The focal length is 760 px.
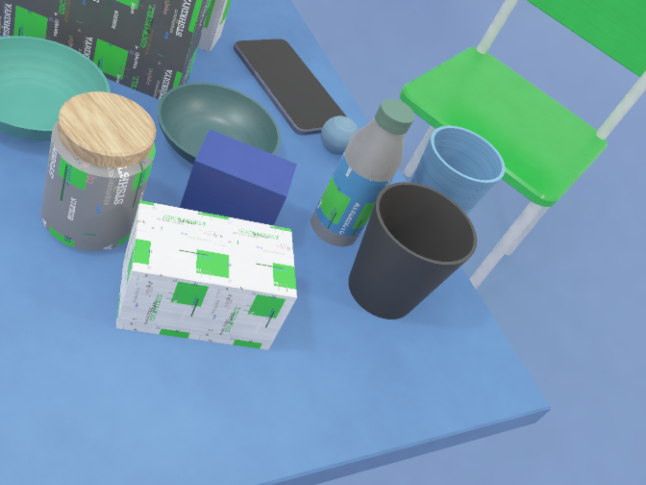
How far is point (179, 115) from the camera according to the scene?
729 mm

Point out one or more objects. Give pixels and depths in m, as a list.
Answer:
- bottle [362, 174]: 0.643 m
- cup [423, 231]: 0.675 m
- bowl [24, 83]: 0.692 m

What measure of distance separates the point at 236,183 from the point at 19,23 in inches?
11.53

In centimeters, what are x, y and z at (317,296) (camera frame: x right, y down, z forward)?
(-0.5, 4.7, 65.3)

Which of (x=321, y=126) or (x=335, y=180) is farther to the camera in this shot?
(x=321, y=126)

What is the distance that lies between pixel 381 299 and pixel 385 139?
134mm

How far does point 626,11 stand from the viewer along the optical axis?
5.908ft

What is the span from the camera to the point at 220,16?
31.74 inches

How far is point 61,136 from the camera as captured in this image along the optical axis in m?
0.530

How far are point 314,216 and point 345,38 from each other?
7.207 ft

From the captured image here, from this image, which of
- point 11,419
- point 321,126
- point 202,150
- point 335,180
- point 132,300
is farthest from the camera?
point 321,126

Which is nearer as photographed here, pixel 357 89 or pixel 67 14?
pixel 67 14

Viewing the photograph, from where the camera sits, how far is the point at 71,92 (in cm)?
70.1

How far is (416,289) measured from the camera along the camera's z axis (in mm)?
624

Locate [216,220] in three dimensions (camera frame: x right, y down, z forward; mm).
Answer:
(-80, -16, 570)

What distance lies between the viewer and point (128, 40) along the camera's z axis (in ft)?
2.334

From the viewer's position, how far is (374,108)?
2.536 metres

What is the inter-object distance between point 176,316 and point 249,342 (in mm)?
64
